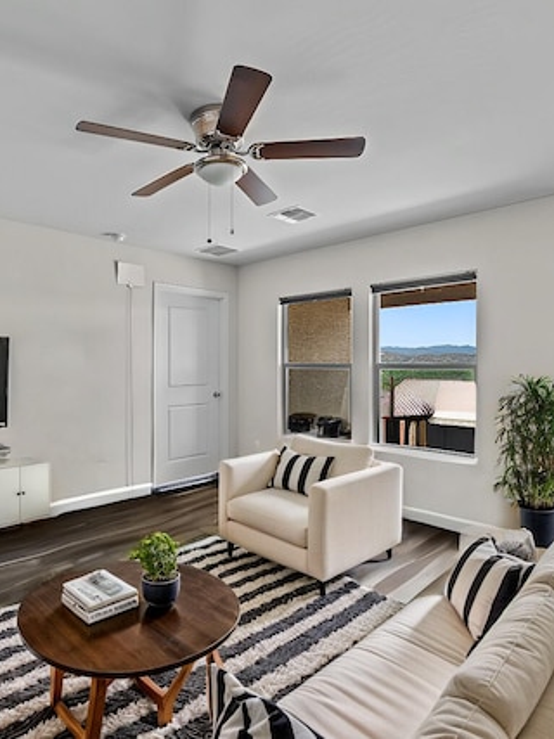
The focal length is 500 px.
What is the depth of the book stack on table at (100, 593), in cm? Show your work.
Edges: (67, 608), (131, 584)
True size ≈ 25.9 cm
Size in the image = sqrt((131 - 67)^2 + (608 - 584)^2) = 68 px
Depth = focal length * true size / size in the image = 500 * 25.9 / 68 = 190.4 cm
